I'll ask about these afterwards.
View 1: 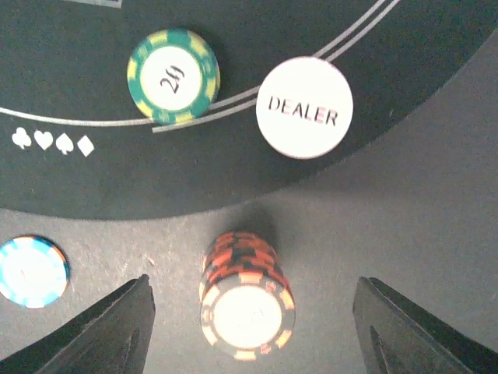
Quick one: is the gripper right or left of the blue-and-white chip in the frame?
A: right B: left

A

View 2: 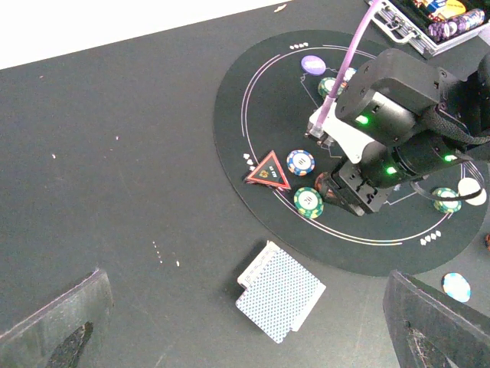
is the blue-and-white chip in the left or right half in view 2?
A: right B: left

A

